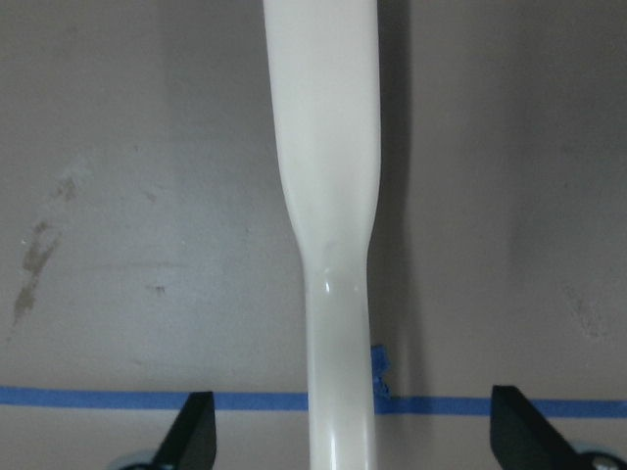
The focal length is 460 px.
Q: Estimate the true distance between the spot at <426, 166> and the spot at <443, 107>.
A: I get 2.8 cm.
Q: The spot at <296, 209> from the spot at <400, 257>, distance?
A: Roughly 8.1 cm in a straight line.
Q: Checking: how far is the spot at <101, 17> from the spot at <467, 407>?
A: About 26.0 cm apart.
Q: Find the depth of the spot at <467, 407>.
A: Estimated at 23.6 cm.
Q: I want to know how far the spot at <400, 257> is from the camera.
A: Around 22.3 cm.
